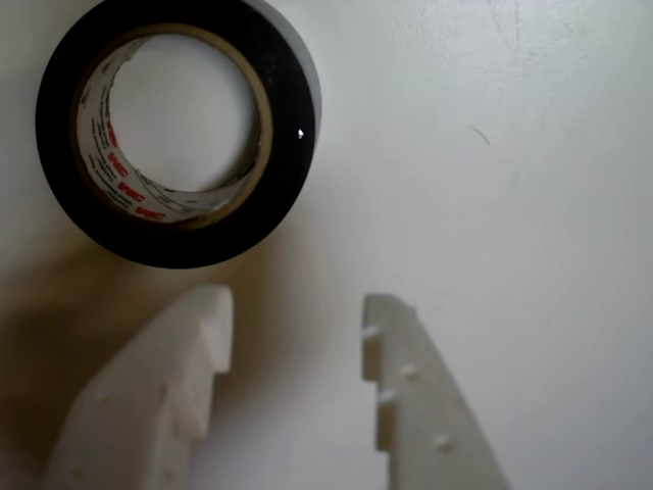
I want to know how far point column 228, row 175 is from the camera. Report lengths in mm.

It's roughly 148 mm from the lens.

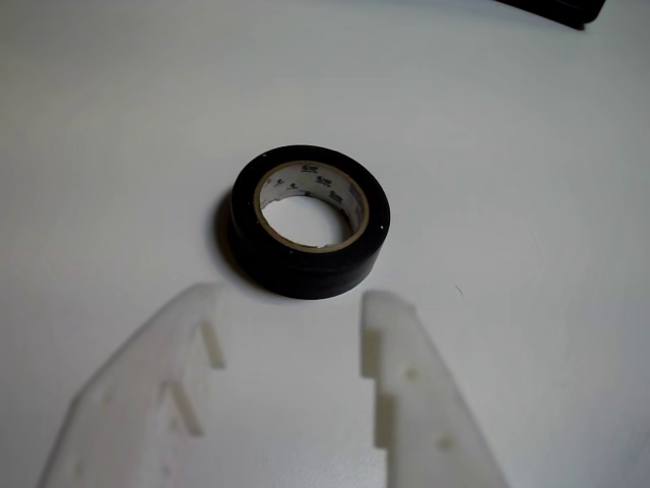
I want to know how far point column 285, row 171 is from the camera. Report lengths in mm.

It's roughly 255 mm from the lens.

